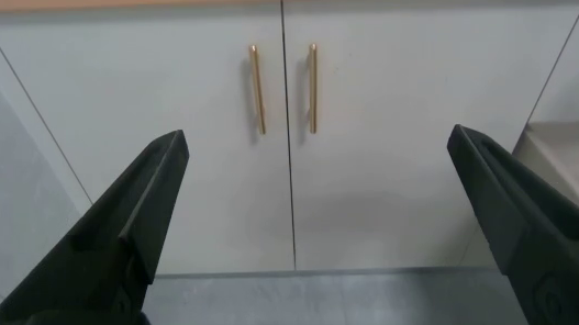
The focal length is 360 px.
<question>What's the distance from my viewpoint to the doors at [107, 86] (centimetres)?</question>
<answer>53.2 centimetres.</answer>
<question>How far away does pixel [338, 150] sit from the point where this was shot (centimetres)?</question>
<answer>62.5 centimetres.</answer>
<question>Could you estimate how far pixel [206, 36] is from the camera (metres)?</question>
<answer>0.484 metres.</answer>
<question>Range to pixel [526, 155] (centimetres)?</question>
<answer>61.0 centimetres.</answer>
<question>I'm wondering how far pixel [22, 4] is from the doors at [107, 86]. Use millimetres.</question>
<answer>139 millimetres.</answer>
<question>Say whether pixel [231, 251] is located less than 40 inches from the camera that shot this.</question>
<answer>Yes.</answer>
